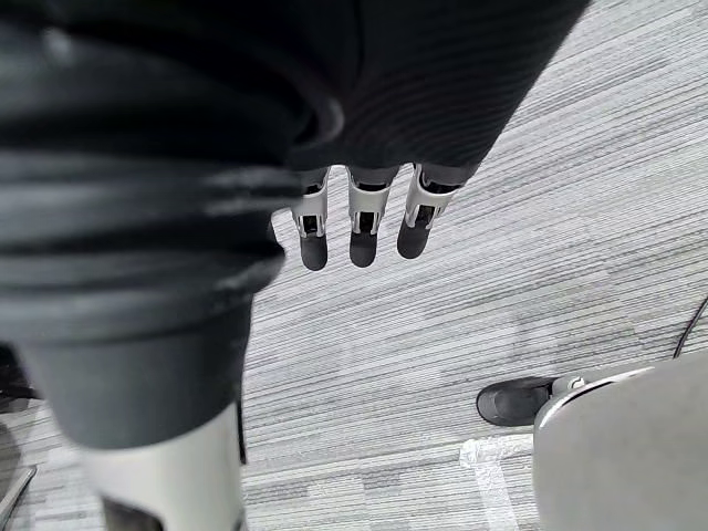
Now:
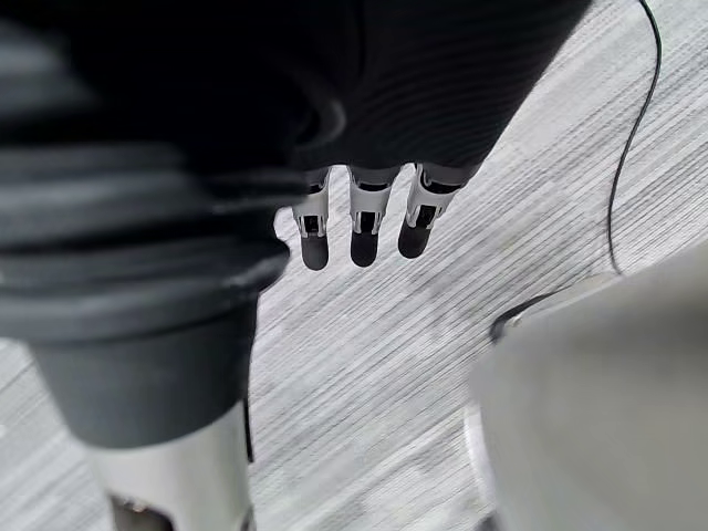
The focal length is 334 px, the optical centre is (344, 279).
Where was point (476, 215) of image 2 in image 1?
[508, 279]
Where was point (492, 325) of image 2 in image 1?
[480, 391]
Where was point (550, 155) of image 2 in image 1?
[612, 246]
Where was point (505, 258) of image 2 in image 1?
[519, 332]
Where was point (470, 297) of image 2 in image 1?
[470, 355]
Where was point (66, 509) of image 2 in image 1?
hidden
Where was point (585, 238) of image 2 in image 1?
[611, 346]
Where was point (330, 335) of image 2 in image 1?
[334, 337]
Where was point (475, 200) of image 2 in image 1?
[513, 265]
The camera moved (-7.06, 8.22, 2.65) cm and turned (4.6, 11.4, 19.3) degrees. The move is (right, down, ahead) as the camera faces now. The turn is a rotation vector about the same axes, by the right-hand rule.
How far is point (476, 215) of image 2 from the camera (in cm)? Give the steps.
Match in image 1: (508, 279)
Lens distortion: small
Without the rotation = (508, 279) rotated by (-4.6, -11.4, -19.3) degrees = (429, 265)
Parallax in y = 265 - 215 = 50 px
Pixels from centre = 265 - 279 = -14 px
Depth = (focal length * move down - pixels from centre * move ahead) / parallax = (334 * 8.22 - (-14) * 2.65) / 50 = (2745.48 - (-37.1)) / 50 = 2782.58 / 50 = 55.7 cm
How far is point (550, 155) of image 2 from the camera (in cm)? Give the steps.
Match in image 1: (612, 246)
Lens distortion: small
Without the rotation = (612, 246) rotated by (-4.6, -11.4, -19.3) degrees = (498, 210)
Parallax in y = 210 - 155 = 55 px
Pixels from centre = 210 - 279 = -69 px
Depth = (focal length * move down - pixels from centre * move ahead) / parallax = (334 * 8.22 - (-69) * 2.65) / 55 = (2745.48 - (-182.85)) / 55 = 2928.33 / 55 = 53.2 cm
